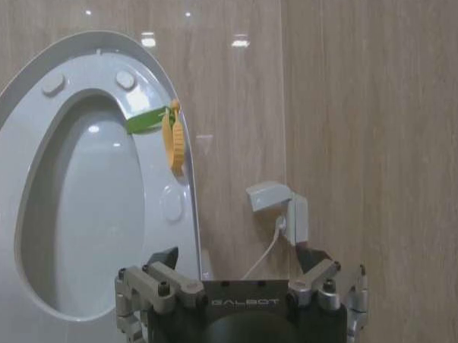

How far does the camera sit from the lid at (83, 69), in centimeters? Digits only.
46.0
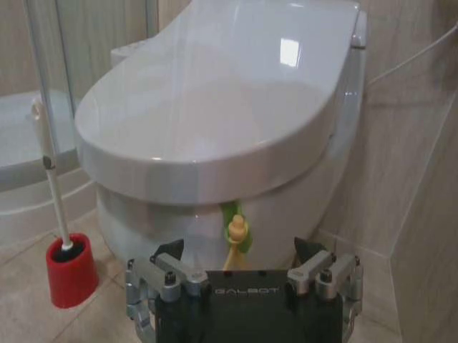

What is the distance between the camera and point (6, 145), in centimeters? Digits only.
64.0
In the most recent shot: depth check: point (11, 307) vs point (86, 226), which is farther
point (86, 226)
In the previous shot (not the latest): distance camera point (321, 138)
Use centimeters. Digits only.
54.4
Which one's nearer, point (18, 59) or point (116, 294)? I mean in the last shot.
point (116, 294)
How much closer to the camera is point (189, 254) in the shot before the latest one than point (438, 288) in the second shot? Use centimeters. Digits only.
12.2
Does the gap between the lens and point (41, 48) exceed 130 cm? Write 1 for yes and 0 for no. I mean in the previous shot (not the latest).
0
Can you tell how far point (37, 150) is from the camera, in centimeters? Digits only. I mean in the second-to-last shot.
41.4
